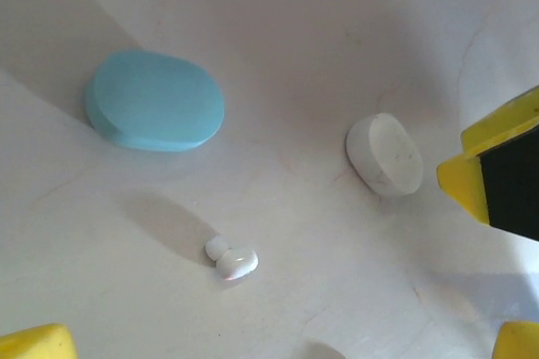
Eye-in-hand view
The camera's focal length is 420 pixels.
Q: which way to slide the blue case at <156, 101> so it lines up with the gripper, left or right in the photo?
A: Right
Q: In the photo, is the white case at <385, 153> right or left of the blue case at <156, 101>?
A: Right
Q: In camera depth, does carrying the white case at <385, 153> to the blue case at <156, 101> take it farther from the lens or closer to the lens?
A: Closer
